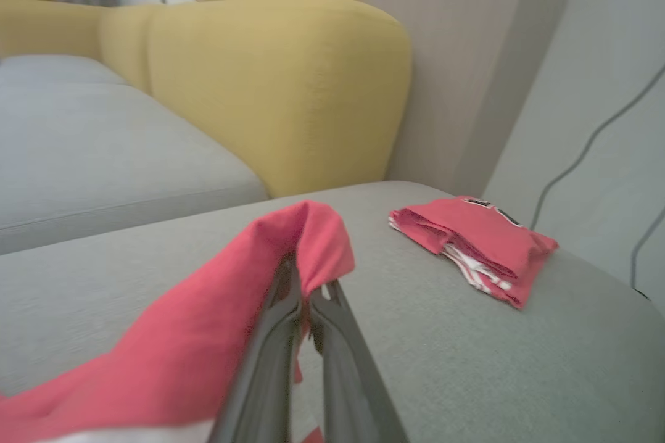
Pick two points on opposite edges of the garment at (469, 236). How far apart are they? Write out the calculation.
True span: about 17.0 cm
Opposite edges: (414, 205), (535, 275)
Apparent span = sqrt((535 - 414)^2 + (275 - 205)^2) = 140 px
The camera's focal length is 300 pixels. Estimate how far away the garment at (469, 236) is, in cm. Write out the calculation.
Distance from the camera = focal length * true span / apparent span = 300 * 17.0 / 140 = 36.4 cm
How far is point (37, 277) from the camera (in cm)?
27.0
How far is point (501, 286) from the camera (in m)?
0.33
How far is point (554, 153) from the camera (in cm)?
69.9
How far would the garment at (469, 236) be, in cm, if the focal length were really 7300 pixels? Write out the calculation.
Distance from the camera = focal length * true span / apparent span = 7300 * 17.0 / 140 = 886.4 cm
